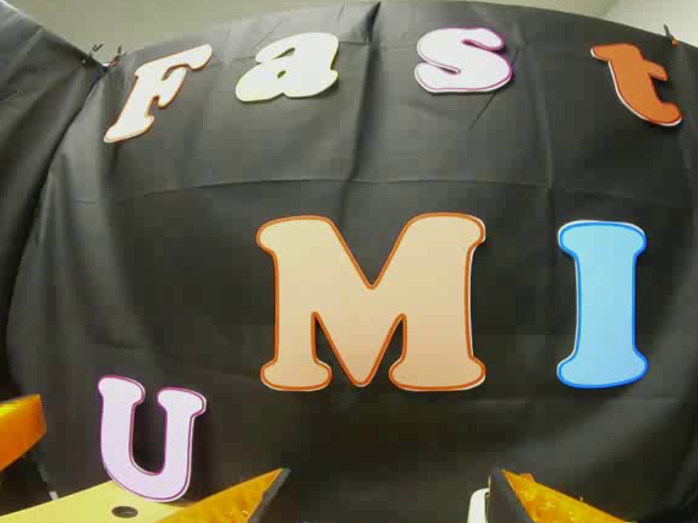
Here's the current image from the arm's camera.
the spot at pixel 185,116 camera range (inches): 32.0
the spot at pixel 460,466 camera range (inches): 21.4
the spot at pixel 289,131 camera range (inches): 29.3
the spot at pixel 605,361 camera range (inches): 20.0
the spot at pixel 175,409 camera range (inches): 25.3
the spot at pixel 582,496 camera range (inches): 17.6
